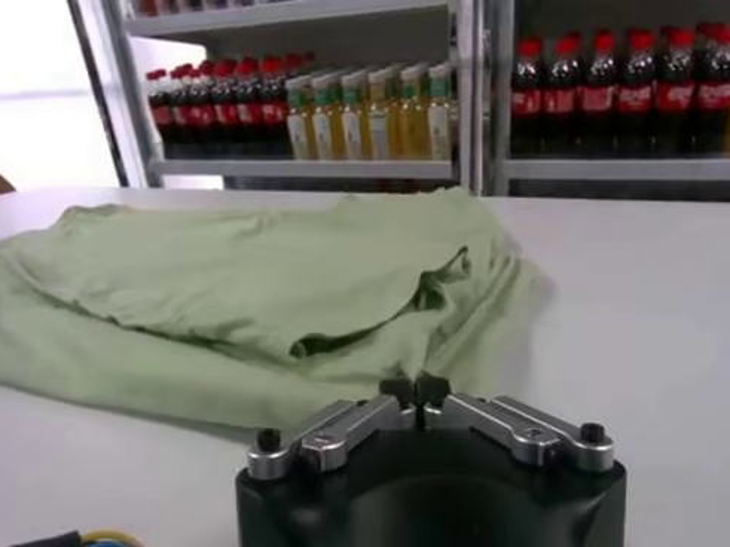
**Question:** Who is nearer to the camera, the surface at <524, 315> or the surface at <6, 237>?
**Answer:** surface at <524, 315>

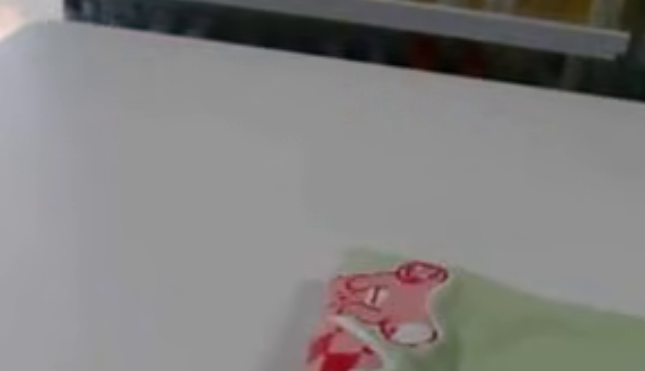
**Question:** Who is nearer to the camera, the surface at <175, 186> or the surface at <121, 80>?
**Answer:** surface at <175, 186>

